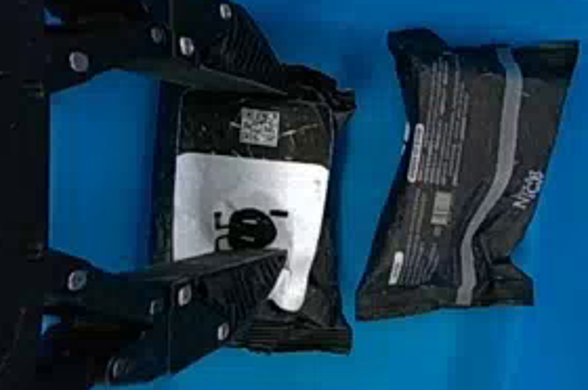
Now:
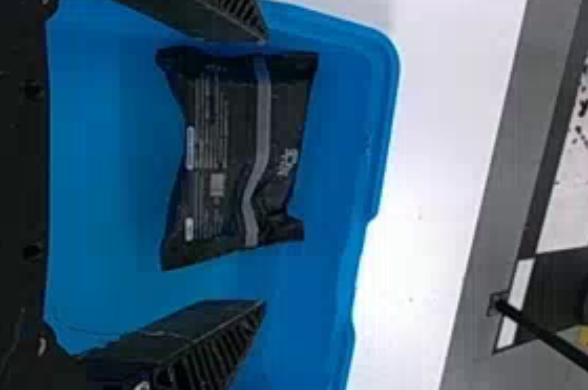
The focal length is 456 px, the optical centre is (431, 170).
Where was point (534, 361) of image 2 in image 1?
out of view
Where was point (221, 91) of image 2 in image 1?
[462, 80]
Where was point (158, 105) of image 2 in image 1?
[378, 115]
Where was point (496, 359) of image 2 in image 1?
out of view
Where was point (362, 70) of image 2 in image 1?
out of view
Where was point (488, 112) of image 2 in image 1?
out of view
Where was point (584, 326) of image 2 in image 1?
out of view
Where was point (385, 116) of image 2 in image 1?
out of view
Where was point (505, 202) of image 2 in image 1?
out of view
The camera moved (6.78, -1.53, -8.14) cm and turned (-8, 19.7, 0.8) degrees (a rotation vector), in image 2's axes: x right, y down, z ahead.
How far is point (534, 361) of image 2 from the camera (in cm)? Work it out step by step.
Match in image 1: out of view, so can't triangulate
Depth: about 216.2 cm
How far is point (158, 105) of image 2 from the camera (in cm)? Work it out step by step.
Match in image 1: (378, 115)
Lens distortion: small
Without the rotation = (378, 115) rotated by (8, -19.7, -0.8) degrees = (199, 40)
Parallax in y = 40 - 105 = -65 px
Pixels from centre = 40 - 170 = -130 px
Depth = (focal length * move down - pixels from centre * move ahead) / parallax = (456 * (-1.53) - (-130) * (-8.14)) / (-65) = (-697.68 - 1058.2) / (-65) = -1755.88 / (-65) = 27.0 cm
